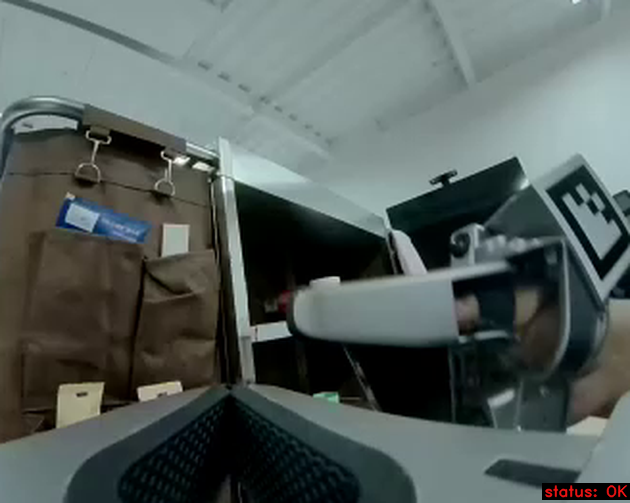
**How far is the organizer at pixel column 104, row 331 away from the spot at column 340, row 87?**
343.8 cm

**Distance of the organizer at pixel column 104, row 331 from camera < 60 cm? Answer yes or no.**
yes

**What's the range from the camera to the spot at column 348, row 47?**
251.7 cm

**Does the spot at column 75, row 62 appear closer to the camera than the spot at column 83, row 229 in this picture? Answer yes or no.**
no

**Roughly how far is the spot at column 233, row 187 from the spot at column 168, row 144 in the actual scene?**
12.6 cm

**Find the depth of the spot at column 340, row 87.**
304.0 cm

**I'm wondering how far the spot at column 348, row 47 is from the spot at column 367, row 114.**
112.2 cm

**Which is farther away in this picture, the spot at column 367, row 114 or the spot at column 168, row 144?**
the spot at column 367, row 114

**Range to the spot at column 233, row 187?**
44.4 cm

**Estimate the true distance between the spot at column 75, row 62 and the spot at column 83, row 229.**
261.5 cm

